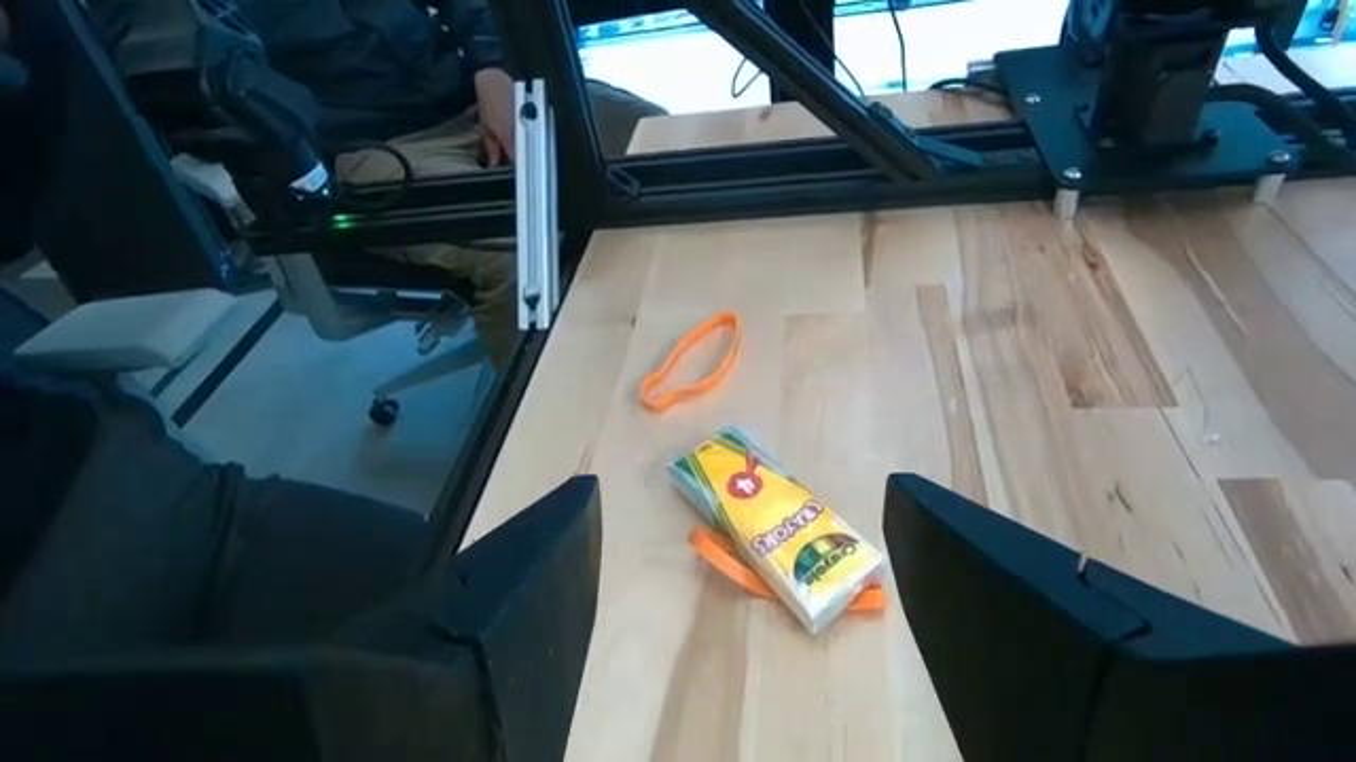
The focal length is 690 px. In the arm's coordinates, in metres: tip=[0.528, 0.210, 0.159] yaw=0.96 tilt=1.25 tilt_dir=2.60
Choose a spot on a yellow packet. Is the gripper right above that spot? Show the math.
Yellow packet: at (801, 549)
Going straight down, the gripper lands: below the image
Gap right in the image: about 0.002 m
Gap up in the image: about 0.087 m
Image right, in the arm's axes = (cos(yaw), sin(yaw)) = (cos(0.96), sin(0.96)) = (0.574, 0.819)
Image up, in the arm's axes = (-sin(yaw), cos(yaw)) = (-0.819, 0.574)
Move = gap right * image right + gap up * image up = 0.002 * (0.574, 0.819) + 0.087 * (-0.819, 0.574) = (-0.070, 0.052) m
Target = tip + move = (0.528, 0.210) + (-0.070, 0.052) = (0.458, 0.262) m
Distance to move = sqrt((-0.070)^2 + 0.052^2) = 0.087 m
Lined up (within 0.02 m)? 0.087 >= 0.02, so no
